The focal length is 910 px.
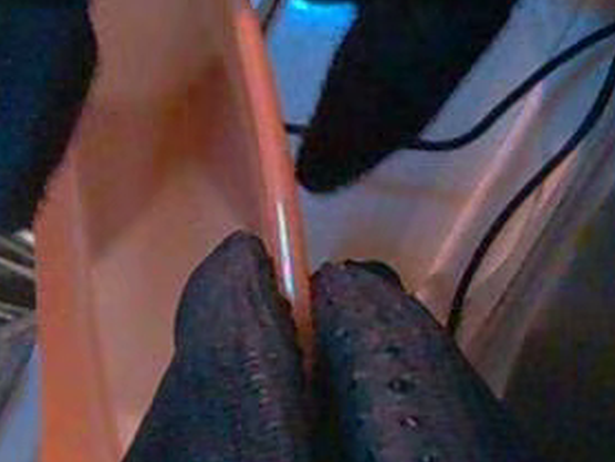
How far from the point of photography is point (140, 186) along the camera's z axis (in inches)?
8.13

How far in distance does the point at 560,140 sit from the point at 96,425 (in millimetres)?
338

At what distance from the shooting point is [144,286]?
208 mm

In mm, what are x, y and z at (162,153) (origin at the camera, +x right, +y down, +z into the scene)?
(-32, -17, 196)

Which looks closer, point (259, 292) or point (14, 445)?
point (259, 292)

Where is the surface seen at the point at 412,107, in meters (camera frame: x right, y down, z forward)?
(0.021, -0.025, 0.185)

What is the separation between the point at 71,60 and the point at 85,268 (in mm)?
87

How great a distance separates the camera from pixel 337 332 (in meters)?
0.080

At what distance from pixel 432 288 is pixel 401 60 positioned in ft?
1.216

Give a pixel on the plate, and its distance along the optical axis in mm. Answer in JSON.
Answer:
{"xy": [158, 197], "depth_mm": 200}

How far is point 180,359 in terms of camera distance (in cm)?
7.6

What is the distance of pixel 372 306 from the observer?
8.1 cm

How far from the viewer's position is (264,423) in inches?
2.60

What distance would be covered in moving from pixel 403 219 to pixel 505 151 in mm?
69

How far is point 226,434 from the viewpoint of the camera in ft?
0.212

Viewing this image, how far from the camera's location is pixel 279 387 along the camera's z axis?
0.229 ft

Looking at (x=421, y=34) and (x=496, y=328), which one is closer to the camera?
(x=421, y=34)

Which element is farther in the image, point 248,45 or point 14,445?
point 14,445
